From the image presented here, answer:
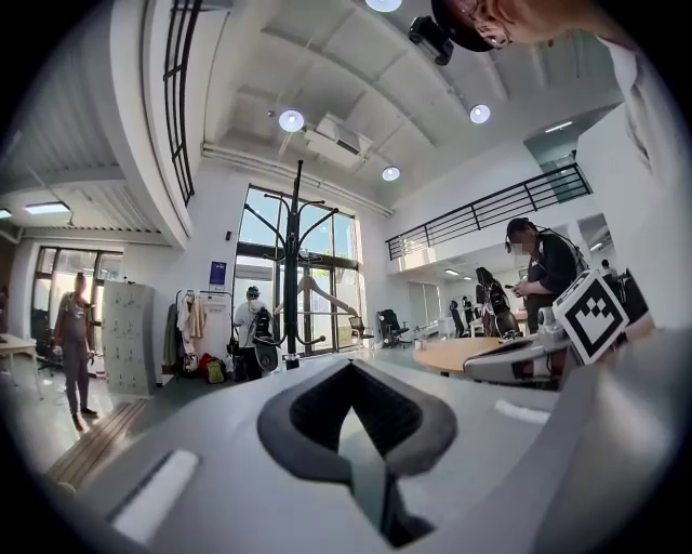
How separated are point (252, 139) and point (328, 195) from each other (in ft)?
9.406

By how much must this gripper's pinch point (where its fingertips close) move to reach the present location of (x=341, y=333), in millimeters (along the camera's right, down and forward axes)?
(-198, 1594, 4509)

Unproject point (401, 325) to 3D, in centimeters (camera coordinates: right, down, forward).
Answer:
(191.0, 168.9, 549.8)

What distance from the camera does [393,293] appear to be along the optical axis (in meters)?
5.778

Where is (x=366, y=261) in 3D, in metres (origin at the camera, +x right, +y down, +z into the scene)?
(0.604, -0.533, 5.323)

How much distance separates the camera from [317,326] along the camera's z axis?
4.238 m

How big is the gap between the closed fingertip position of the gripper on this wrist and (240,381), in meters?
3.320

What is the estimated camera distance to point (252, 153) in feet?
11.095

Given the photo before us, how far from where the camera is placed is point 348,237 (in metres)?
5.544

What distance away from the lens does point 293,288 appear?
2.022ft

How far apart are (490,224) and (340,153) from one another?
14.294 ft

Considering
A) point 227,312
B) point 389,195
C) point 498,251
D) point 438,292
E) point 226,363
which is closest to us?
point 226,363

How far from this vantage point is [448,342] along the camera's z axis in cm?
146.5

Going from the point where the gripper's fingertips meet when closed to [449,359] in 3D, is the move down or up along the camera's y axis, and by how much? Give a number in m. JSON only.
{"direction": "down", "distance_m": 0.517}

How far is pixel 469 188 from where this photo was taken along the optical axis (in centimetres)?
365.9

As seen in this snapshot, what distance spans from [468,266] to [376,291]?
335.1cm

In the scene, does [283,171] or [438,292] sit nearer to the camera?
[283,171]

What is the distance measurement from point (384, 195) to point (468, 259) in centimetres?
393.8

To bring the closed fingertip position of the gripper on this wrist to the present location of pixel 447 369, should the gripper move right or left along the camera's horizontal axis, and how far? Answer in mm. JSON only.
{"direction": "right", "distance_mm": 580}

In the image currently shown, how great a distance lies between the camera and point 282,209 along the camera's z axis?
424.2cm

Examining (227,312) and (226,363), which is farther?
(227,312)

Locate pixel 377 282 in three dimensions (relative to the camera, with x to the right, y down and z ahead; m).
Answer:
(1.025, 0.186, 5.466)

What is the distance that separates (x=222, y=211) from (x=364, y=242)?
166.37 inches

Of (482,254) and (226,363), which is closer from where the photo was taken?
(226,363)

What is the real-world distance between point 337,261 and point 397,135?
4.392 metres

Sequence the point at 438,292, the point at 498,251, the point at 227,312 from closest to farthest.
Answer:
the point at 227,312 < the point at 498,251 < the point at 438,292

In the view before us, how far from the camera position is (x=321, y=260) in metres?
4.678
